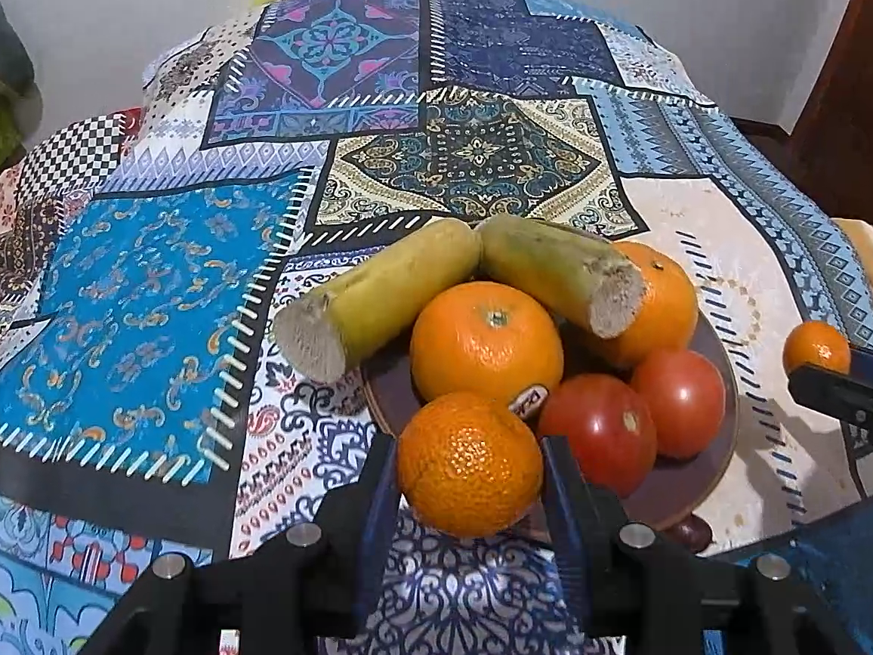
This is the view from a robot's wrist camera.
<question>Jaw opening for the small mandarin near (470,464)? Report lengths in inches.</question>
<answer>Roughly 1.5 in.</answer>
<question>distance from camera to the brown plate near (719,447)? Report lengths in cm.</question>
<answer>Roughly 19.7 cm from the viewpoint.</answer>
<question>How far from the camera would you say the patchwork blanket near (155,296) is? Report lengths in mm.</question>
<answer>The camera is 231 mm from the patchwork blanket near (155,296).</answer>
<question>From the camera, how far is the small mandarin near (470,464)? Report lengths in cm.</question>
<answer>The depth is 10.6 cm.</answer>
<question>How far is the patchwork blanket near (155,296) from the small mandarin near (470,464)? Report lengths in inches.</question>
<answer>Straight line: 9.2 in.</answer>
